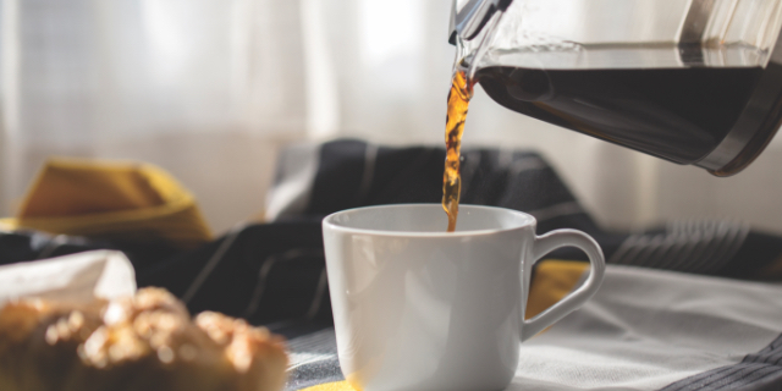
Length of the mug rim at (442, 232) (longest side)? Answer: ~0.082 m
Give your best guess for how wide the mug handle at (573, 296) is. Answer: ~0.029 m
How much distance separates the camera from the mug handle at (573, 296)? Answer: ~0.366 m
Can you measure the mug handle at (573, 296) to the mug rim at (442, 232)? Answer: ~0.060 m
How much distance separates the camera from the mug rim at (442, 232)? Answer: ~0.354 m
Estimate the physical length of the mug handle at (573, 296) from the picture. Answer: ~0.049 m
